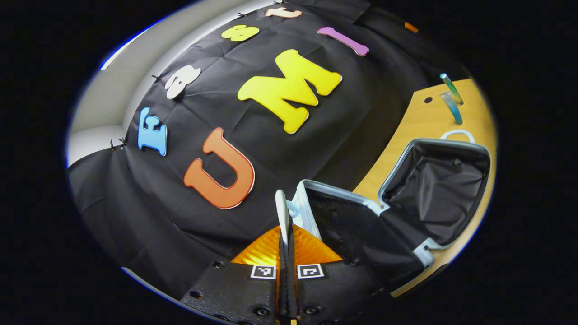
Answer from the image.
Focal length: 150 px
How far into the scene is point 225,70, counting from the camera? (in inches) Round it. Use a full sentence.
Point 225,70 has a depth from the camera of 17 inches.
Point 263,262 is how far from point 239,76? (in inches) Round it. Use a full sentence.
The 3D distance between point 239,76 and point 263,262 comes to 25 inches.
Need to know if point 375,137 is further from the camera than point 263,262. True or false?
True
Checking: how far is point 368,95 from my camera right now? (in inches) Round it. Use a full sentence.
The distance from the camera to point 368,95 comes out to 18 inches.
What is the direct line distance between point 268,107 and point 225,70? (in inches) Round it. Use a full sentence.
Going straight from point 268,107 to point 225,70 covers 12 inches.
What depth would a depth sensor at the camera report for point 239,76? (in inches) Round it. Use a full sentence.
Point 239,76 has a depth from the camera of 17 inches.
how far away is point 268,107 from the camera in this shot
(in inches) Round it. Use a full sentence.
Point 268,107 has a depth from the camera of 18 inches.
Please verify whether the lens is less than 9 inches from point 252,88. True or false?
False
